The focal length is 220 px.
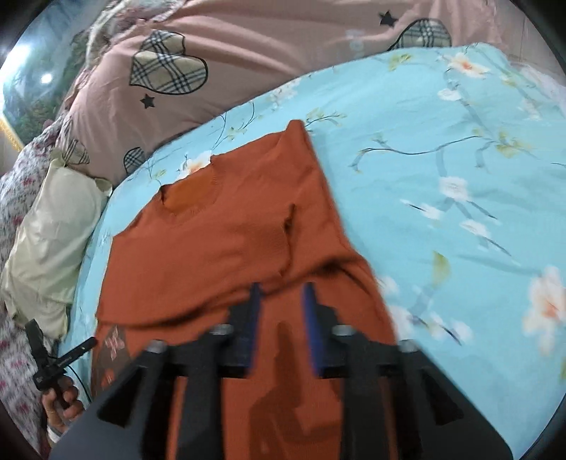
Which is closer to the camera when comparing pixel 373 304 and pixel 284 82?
pixel 373 304

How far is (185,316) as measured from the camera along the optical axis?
8.46 inches

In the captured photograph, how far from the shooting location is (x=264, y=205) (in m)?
0.242

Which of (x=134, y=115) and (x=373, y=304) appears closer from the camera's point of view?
(x=373, y=304)

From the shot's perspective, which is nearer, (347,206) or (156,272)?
(347,206)

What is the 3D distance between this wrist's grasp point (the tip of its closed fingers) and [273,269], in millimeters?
56

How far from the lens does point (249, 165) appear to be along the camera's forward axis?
29.1 centimetres

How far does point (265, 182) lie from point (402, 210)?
0.526 ft

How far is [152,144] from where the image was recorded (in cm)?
48.6

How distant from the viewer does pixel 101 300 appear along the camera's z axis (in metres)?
0.307

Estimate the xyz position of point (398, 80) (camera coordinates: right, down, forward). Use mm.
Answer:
(184, -240, 241)

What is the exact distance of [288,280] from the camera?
17.4 centimetres

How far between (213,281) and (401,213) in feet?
0.638

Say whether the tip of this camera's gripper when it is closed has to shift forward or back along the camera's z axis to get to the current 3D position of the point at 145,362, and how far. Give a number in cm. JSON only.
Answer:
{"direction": "back", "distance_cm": 7.2}

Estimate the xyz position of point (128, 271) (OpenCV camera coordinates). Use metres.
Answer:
(-0.270, 0.066, 0.316)

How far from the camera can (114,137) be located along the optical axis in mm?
442

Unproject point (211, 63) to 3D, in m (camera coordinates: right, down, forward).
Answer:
(-0.142, -0.350, 0.329)

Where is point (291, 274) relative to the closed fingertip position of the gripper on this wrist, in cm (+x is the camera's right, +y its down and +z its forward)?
(0.8, -0.4, 4.6)

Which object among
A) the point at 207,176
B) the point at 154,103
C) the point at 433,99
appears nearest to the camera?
the point at 433,99

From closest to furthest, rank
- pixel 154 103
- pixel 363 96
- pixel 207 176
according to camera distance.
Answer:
pixel 363 96 → pixel 207 176 → pixel 154 103

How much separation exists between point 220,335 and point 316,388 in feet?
0.291

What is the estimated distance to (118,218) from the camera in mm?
468

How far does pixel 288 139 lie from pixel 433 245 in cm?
20.3

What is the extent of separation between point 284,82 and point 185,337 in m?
0.470

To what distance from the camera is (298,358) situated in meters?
0.138

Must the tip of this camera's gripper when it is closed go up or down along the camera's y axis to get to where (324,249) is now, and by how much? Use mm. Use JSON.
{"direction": "up", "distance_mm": 25}

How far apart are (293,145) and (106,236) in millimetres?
564
